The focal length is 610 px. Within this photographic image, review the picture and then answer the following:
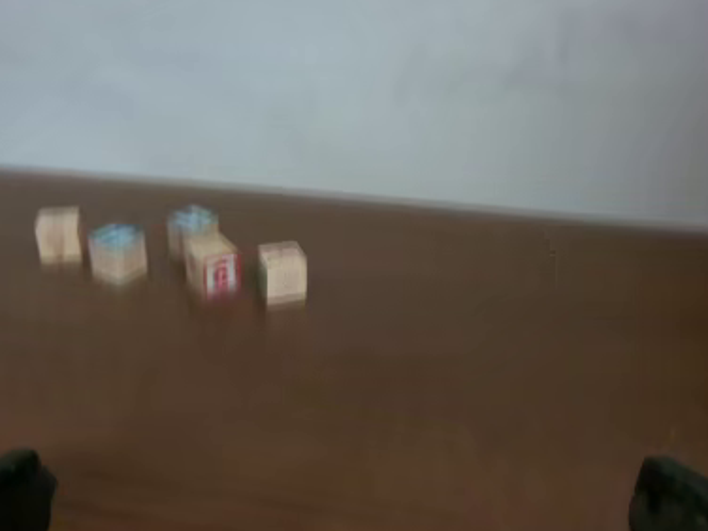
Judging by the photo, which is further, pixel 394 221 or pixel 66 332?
pixel 394 221

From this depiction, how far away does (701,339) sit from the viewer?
455 mm

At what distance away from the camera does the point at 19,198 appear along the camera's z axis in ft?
1.909

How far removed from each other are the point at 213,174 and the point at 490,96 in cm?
28.8

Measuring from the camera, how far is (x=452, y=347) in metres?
0.424

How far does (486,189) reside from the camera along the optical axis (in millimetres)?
625

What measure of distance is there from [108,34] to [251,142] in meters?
0.167

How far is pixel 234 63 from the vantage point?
577 millimetres

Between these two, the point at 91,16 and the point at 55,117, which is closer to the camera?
the point at 91,16

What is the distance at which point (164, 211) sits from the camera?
580 millimetres

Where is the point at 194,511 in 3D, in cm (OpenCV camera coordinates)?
(-7.6, 11.8, 29.1)

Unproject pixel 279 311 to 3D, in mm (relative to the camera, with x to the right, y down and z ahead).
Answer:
(-55, 34, 447)

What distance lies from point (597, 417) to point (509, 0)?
0.363 metres

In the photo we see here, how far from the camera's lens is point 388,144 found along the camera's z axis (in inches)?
23.93

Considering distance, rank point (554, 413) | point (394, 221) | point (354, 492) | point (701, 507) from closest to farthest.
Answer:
point (701, 507) < point (354, 492) < point (554, 413) < point (394, 221)

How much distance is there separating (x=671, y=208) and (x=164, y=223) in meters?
0.500

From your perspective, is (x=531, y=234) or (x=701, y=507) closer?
(x=701, y=507)

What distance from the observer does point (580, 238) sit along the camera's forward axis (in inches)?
23.44

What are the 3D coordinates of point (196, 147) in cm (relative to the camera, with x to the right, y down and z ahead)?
(-16.1, -12.1, 62.1)

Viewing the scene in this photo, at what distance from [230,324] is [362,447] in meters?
0.142

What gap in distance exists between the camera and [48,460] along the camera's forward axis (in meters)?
0.310

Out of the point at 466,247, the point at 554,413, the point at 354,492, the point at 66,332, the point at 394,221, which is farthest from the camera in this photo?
the point at 394,221

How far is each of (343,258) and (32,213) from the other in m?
0.295
